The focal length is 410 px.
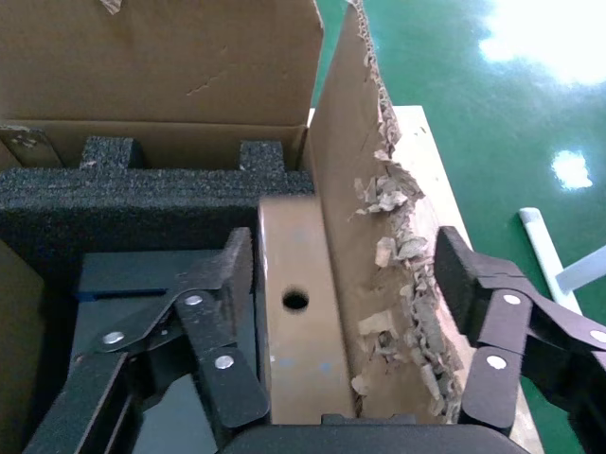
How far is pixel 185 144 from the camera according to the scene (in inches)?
15.07

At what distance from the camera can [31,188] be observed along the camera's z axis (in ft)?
1.067

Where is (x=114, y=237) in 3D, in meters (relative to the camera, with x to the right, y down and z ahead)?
(-0.164, 0.009, 0.365)

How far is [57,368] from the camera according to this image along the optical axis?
44.1cm

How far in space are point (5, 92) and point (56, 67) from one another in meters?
0.051

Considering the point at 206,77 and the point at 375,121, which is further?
the point at 206,77

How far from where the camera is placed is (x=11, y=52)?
0.296 m

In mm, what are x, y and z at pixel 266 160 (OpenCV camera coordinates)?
(-32, -59, 370)

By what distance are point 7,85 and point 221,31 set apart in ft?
0.559

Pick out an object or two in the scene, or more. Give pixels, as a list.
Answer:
- box [294,321]

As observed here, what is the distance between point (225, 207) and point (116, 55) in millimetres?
135

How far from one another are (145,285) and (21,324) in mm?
117

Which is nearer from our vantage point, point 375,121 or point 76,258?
point 375,121

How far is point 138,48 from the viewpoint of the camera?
29.9 cm

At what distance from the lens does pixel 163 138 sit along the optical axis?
375 mm

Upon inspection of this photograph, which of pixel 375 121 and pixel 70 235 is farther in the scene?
pixel 70 235

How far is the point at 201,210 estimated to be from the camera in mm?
340

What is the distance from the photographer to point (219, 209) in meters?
0.341
